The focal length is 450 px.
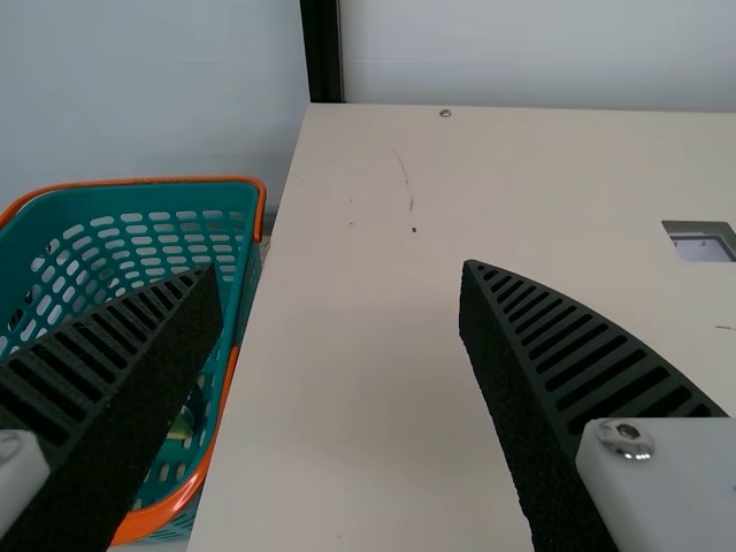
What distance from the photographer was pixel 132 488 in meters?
0.090

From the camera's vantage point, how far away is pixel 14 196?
752 millimetres

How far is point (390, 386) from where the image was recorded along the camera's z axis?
0.309 meters

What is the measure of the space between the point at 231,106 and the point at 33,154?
34.2 centimetres

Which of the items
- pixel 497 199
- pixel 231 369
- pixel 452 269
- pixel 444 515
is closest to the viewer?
pixel 444 515

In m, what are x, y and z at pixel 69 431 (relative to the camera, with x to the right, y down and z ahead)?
(-0.050, 0.027, 0.074)

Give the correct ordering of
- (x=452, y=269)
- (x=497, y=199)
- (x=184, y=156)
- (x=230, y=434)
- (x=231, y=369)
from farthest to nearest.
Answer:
(x=184, y=156) > (x=497, y=199) > (x=452, y=269) > (x=231, y=369) > (x=230, y=434)

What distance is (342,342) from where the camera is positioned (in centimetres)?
33.2

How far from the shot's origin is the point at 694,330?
337mm

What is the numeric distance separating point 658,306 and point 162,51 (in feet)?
2.025

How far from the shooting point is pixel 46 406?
0.077 m

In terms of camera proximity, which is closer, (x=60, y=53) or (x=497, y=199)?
(x=497, y=199)

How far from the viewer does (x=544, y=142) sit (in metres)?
0.503

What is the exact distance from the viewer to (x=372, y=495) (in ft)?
0.863

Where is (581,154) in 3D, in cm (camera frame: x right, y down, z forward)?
(23.2, -12.4, 48.6)

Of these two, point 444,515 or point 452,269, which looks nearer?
point 444,515

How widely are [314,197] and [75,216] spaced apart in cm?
30.8

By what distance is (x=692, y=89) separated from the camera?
0.570 metres

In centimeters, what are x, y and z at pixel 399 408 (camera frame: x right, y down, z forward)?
(2.1, 9.3, 29.8)

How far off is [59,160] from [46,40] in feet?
0.637

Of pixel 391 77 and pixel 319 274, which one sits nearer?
pixel 319 274

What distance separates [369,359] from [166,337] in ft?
0.757

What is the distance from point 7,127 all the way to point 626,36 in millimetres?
853
